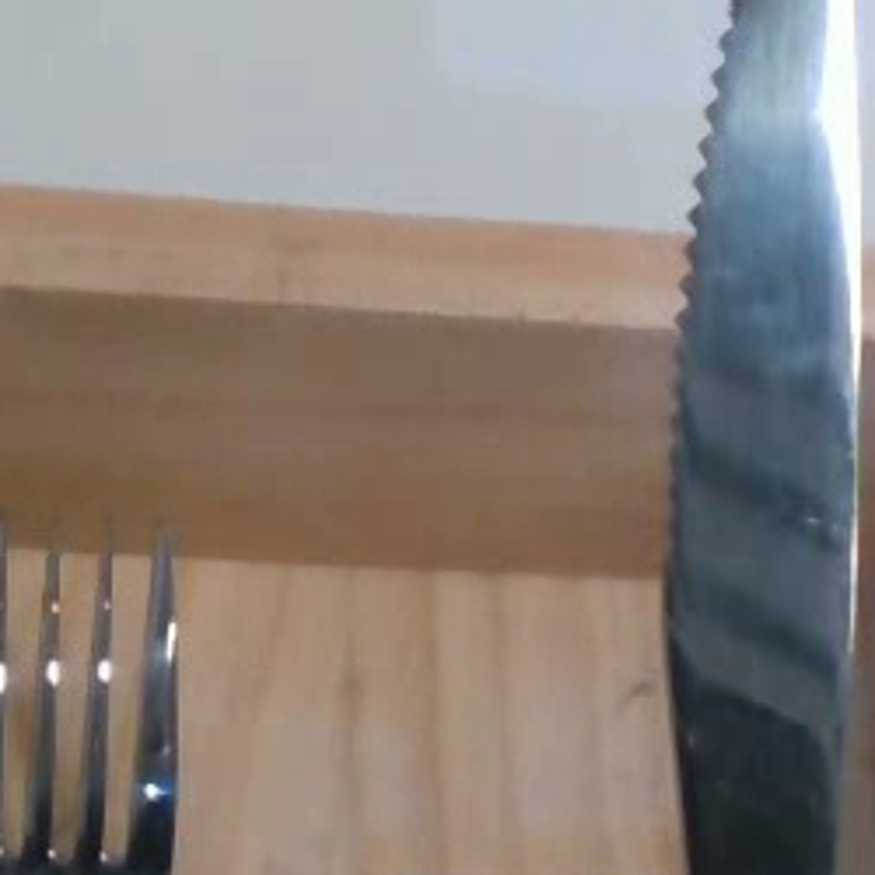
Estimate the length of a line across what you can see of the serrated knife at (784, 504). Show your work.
True size ≈ 1.4 cm
Opposite edges: (671, 502), (856, 506)
Size in pixels = √((856 − 671)² + (506 − 502)²) = 185 px
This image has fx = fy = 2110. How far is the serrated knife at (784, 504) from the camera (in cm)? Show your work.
Depth = focal length × true size / size in pixels = 2110 × 1.4 / 185 = 16.0 cm
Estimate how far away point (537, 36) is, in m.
0.430
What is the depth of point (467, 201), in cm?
41.4
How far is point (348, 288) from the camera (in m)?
0.291
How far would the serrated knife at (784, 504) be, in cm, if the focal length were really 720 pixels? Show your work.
Depth = focal length × true size / size in pixels = 720 × 1.4 / 185 = 5.4 cm
